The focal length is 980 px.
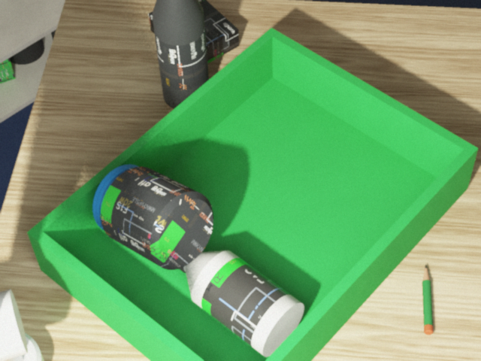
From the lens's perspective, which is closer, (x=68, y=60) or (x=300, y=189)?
(x=300, y=189)

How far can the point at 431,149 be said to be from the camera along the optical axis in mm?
1121

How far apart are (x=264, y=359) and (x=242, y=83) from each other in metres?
0.359

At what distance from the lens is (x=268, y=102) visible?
1228mm

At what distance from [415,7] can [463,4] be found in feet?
4.042

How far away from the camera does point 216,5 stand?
1.343m

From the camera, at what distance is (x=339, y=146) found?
3.878 ft

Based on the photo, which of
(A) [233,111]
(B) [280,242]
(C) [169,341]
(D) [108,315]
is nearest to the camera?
(C) [169,341]

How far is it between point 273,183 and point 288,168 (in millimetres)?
30

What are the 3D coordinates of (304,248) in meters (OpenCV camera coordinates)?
(0.071, 0.076, 1.094)

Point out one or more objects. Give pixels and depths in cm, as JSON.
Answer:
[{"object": "jar", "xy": [153, 216], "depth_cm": 96.7}]

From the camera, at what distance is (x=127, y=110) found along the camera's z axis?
1232mm

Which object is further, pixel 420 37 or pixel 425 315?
pixel 420 37

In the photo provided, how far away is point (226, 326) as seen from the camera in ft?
3.306

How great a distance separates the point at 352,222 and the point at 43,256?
34.6 centimetres

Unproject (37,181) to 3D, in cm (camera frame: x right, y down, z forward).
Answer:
(-24.3, 0.1, 116.7)

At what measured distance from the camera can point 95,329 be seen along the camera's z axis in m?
1.043

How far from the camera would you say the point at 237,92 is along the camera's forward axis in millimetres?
1203
